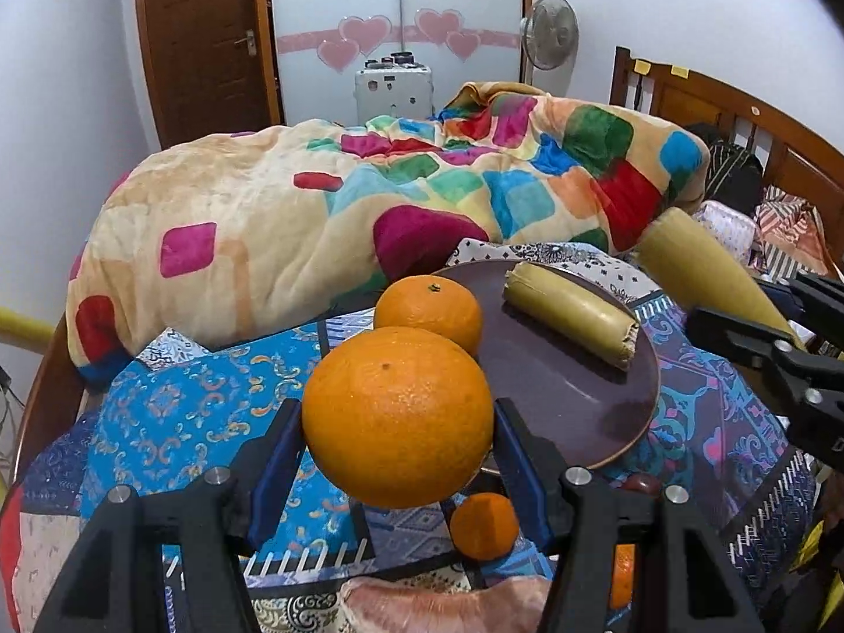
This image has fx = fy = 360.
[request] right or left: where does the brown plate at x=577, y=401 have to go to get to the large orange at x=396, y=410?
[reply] Left
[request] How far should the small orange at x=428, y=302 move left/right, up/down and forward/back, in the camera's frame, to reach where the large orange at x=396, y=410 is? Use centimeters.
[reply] Left by 1.7 cm, down by 3.2 cm, back by 10.5 cm
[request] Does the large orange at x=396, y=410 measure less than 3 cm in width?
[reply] No
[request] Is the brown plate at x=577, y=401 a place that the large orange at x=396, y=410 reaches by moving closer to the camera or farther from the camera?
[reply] Farther
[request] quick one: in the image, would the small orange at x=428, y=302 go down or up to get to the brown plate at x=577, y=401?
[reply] Down
